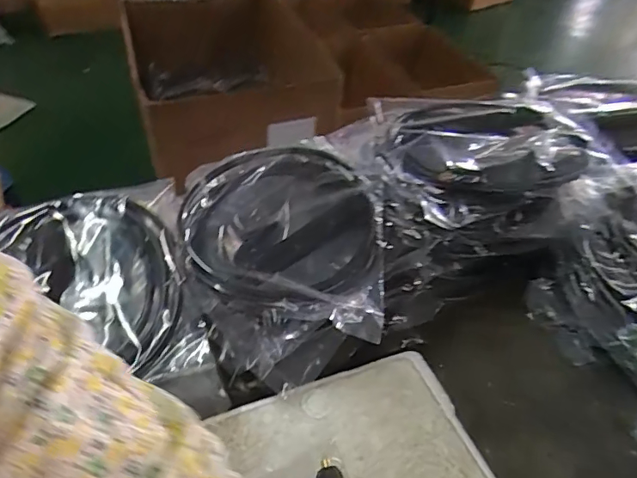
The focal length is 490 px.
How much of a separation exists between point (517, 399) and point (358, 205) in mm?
279

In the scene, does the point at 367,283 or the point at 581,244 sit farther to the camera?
the point at 581,244

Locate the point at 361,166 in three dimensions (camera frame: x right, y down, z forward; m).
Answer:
(0.051, -0.087, 0.597)

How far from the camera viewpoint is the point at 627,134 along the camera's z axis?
0.762m

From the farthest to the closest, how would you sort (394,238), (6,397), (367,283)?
(394,238) → (367,283) → (6,397)

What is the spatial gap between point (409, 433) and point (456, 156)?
1.029 ft

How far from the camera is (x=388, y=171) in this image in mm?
571

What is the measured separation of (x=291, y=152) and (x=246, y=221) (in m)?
0.132

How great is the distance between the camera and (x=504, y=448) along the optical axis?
0.532 m

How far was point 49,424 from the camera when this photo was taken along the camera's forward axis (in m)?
0.270

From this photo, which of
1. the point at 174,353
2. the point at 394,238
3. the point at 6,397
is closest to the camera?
the point at 6,397

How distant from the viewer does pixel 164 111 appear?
129.2 centimetres

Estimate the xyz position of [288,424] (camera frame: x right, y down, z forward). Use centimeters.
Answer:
(-2.8, 17.3, 45.8)

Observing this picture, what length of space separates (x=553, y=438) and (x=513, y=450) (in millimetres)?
45

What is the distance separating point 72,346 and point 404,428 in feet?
1.011

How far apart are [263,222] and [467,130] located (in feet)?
0.970

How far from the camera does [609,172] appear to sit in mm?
609

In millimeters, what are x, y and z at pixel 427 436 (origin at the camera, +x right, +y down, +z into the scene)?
(100, 183, 463)

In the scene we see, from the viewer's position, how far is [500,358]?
1.957ft

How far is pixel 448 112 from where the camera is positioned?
0.705 m

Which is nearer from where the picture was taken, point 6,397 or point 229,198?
point 6,397

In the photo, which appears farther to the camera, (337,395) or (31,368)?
(337,395)

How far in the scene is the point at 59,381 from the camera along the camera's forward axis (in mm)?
277
